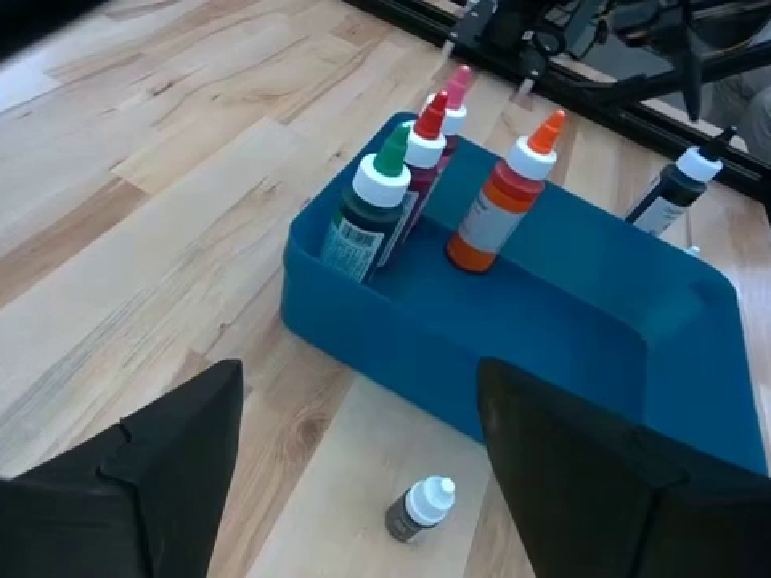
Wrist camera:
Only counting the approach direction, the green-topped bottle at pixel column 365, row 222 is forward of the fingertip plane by 17.1 cm.
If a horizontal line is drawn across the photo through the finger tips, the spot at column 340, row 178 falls above it.
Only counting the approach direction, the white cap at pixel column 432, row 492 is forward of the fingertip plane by 8.3 cm.
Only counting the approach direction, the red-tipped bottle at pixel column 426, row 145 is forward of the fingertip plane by 20.5 cm.
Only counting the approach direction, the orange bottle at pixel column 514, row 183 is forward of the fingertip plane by 23.4 cm.
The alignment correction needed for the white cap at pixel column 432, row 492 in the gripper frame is 3.9 cm to the right and 9.9 cm down.
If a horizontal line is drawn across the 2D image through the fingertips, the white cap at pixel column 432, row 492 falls below it.
